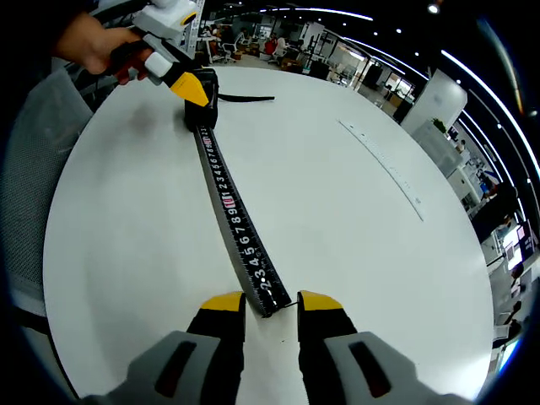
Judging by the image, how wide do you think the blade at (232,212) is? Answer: 3 cm.
